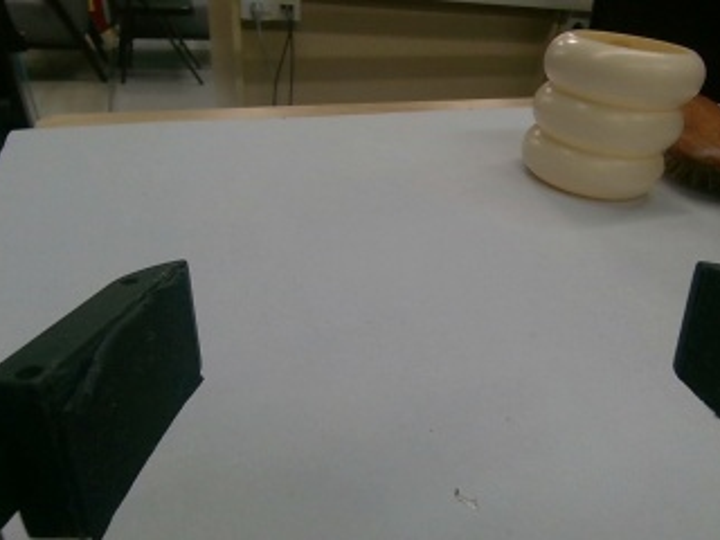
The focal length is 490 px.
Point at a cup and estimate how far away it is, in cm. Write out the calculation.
Pixel: (610, 111)
Endpoints: (534, 96), (680, 133)
Apparent size = √((680 − 534)² + (133 − 96)²) = 151 px
True size ≈ 10.1 cm
Depth = focal length × true size / apparent size = 490 × 10.1 / 151 = 32.8 cm
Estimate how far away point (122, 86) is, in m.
2.890
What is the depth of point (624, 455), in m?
0.170
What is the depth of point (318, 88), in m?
1.611
